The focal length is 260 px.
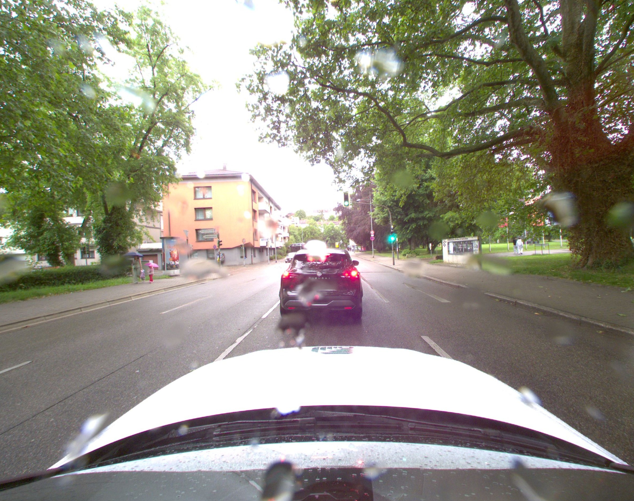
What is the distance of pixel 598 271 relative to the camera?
332 inches

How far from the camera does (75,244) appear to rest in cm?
1935

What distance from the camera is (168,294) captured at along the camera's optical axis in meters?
11.4

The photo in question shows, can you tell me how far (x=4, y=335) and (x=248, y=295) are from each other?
5783 mm

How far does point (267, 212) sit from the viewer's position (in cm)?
4405

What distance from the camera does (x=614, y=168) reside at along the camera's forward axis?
336 inches

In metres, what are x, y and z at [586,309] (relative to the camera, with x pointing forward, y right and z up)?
(5.20, 5.73, -1.24)

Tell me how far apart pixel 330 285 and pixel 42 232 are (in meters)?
24.0

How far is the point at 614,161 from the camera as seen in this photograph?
8.53 meters

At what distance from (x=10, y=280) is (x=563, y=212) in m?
23.1

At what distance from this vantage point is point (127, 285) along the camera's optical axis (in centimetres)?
1387

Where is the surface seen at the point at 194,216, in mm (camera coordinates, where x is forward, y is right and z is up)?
(34704, -16060, 4380)

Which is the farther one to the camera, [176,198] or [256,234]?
[256,234]

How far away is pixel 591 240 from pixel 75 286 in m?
22.1

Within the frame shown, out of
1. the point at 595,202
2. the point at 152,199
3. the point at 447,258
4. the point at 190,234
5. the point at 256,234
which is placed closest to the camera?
the point at 595,202

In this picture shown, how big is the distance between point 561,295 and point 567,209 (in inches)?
170

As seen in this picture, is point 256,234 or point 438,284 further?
point 256,234

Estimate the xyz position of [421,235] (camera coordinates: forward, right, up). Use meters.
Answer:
(36.01, 15.00, 2.08)

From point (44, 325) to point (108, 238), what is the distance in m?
12.8

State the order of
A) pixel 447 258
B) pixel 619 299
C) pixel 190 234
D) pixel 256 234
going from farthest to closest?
pixel 256 234 → pixel 190 234 → pixel 447 258 → pixel 619 299

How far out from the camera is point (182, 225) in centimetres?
3447

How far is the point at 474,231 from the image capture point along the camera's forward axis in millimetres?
35900

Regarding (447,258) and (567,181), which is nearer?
(567,181)
